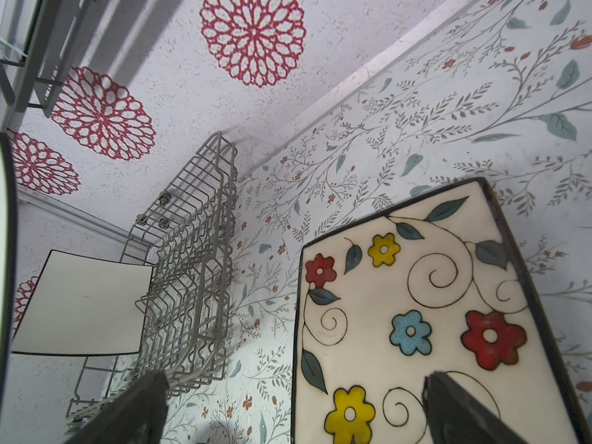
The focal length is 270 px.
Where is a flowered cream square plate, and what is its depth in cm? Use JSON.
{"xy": [419, 297], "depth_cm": 24.2}
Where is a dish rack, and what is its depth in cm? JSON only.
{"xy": [181, 234], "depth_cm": 73.7}
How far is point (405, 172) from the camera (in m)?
0.331
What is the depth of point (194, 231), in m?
0.676
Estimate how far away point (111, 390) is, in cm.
64.1
